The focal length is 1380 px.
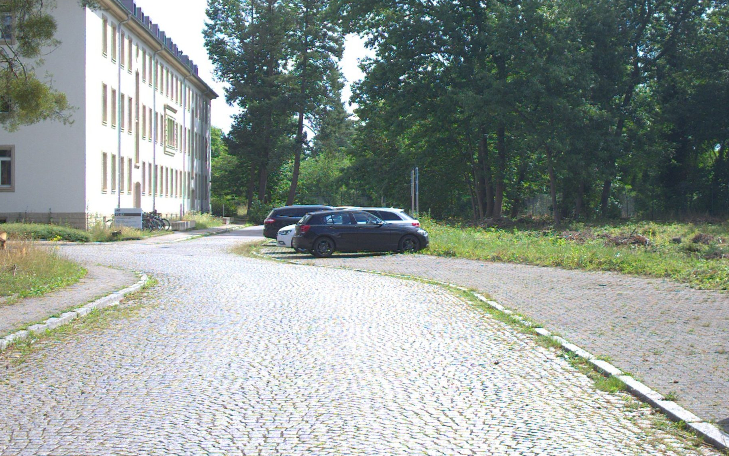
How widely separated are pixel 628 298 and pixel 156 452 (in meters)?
16.1

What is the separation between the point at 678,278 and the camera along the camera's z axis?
29.2 m

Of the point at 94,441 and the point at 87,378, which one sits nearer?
the point at 94,441

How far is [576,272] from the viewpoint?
1289 inches

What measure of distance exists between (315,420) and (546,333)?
7.86 meters

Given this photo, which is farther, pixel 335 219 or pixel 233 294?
pixel 335 219

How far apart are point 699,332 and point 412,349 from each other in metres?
4.26

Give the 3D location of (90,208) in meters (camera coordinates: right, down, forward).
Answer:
(-13.24, -0.95, 66.48)

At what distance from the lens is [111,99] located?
229 ft

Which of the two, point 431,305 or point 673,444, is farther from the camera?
point 431,305

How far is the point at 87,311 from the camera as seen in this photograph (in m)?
19.9

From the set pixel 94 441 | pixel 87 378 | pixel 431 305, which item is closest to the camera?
pixel 94 441

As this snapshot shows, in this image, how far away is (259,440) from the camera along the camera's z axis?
9.06 metres

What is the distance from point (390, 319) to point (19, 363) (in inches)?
245

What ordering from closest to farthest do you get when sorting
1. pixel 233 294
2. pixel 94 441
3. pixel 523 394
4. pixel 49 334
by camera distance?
pixel 94 441 → pixel 523 394 → pixel 49 334 → pixel 233 294

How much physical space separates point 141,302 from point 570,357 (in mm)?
9973

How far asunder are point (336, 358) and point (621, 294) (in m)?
11.9

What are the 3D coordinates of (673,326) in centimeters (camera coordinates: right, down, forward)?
(410, 129, 1822)

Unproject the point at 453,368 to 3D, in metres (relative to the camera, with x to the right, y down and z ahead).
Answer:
(0.87, 1.36, 13.39)

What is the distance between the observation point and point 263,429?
9571 millimetres

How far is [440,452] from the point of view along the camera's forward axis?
8.86 meters

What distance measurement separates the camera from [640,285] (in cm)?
2699

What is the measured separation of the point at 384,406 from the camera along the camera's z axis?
421 inches
